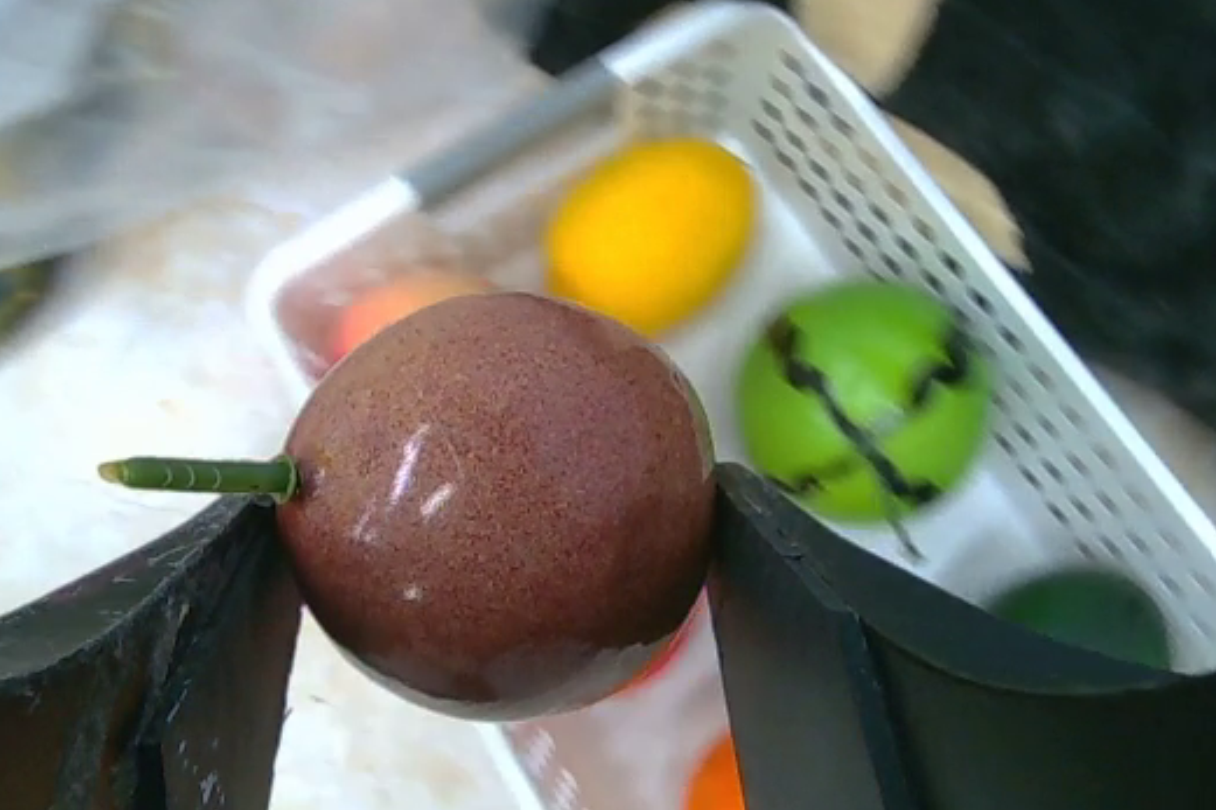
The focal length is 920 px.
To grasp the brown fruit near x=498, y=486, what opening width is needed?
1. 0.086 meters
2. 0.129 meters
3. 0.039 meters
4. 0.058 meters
4
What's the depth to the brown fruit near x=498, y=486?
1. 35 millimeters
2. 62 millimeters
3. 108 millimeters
3
